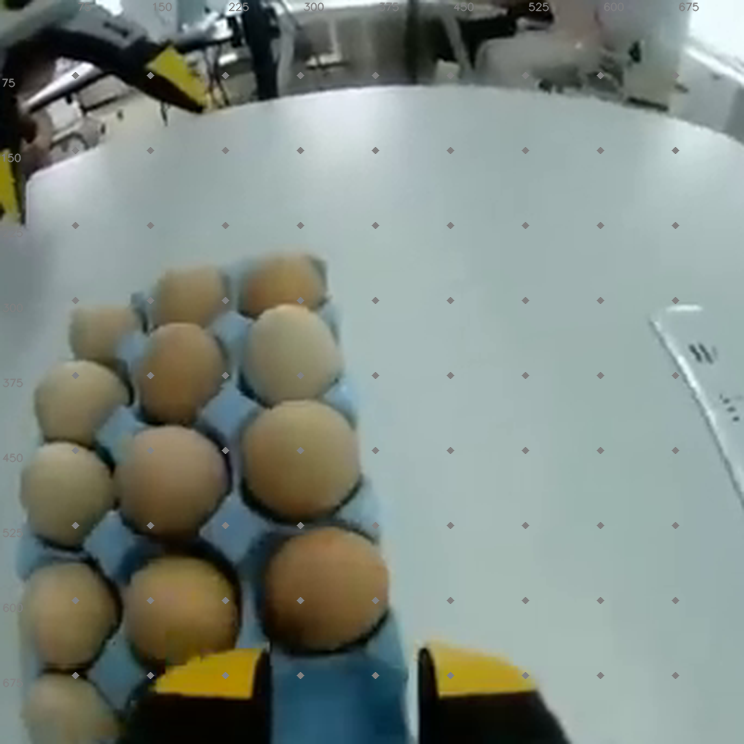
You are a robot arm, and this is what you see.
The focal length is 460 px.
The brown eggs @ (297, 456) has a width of 0.038 m.
